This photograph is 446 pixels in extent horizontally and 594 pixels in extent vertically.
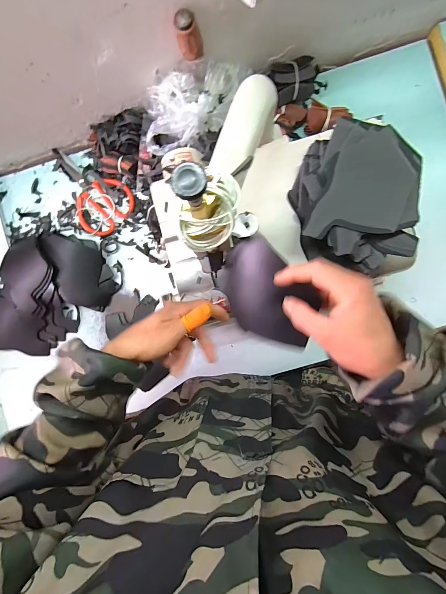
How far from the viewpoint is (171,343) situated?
317 mm

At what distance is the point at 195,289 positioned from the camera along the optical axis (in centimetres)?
39.5

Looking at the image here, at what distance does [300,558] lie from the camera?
0.579 ft

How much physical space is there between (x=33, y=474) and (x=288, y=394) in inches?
12.82

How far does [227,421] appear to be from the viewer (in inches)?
13.31

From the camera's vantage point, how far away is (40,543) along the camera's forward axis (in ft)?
0.73

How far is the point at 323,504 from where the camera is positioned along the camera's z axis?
218 millimetres

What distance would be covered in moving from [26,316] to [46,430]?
328 mm

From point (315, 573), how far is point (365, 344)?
0.16m

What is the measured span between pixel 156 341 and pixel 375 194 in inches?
12.50

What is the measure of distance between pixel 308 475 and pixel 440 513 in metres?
0.10

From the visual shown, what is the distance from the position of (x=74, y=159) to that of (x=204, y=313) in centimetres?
46.0

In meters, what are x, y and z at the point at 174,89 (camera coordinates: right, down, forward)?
(-0.076, -0.326, 0.430)

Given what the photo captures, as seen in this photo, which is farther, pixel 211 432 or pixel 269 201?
pixel 269 201

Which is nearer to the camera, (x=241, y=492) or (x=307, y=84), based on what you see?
(x=241, y=492)

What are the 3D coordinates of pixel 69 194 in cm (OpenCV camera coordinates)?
(-30.8, -20.6, 54.7)

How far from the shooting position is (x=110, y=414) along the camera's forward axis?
31.1 centimetres

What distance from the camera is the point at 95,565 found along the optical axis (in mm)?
200

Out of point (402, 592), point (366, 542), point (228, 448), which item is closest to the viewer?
point (402, 592)

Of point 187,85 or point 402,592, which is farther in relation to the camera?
point 187,85

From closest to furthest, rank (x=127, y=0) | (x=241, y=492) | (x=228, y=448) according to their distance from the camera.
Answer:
(x=241, y=492) < (x=228, y=448) < (x=127, y=0)

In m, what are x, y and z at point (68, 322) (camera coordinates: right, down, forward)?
(-0.307, 0.051, 0.542)

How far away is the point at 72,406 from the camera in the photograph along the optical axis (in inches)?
11.05
